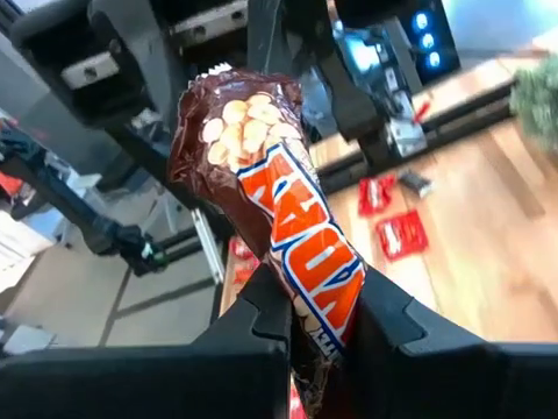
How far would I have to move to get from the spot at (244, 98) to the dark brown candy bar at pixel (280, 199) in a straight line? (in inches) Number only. 1.0
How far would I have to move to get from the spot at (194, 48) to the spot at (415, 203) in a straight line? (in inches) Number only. 19.7
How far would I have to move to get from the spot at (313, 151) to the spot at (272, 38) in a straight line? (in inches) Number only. 29.6
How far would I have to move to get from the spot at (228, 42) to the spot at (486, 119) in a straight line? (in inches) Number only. 22.5
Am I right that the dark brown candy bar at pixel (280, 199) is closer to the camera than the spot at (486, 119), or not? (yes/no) yes
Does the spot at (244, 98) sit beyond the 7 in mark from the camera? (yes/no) no
